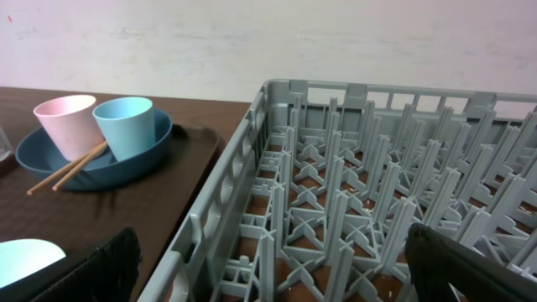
As the wrist camera sees it, which direction, left or right, takes the gripper away from contact with the pinkish-white cup?
Answer: right
Where would the blue plate at 106,173 land, bottom or top, once the image is given a quarter-turn clockwise?
Answer: top
Which way should the gripper drift, right or left, to bump into the blue plate at 106,173?
Answer: left
